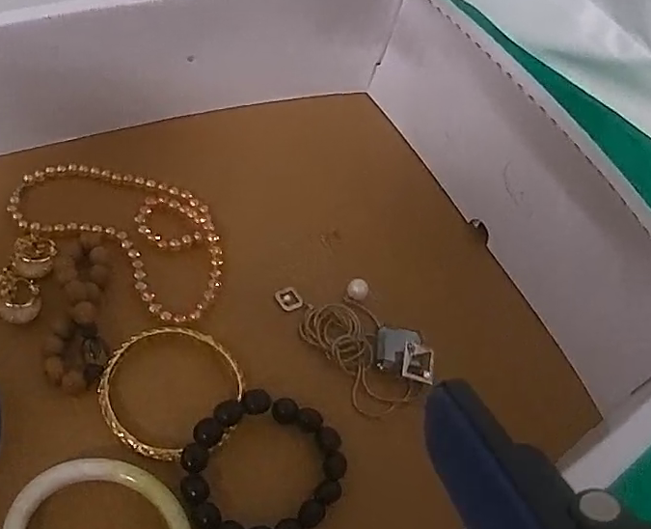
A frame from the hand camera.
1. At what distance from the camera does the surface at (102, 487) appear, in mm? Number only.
232
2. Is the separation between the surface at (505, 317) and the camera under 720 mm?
yes
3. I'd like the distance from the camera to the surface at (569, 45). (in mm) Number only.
504
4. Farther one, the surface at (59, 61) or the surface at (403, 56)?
surface at (403, 56)
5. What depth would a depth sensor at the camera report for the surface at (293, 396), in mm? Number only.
283
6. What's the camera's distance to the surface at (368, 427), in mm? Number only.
285
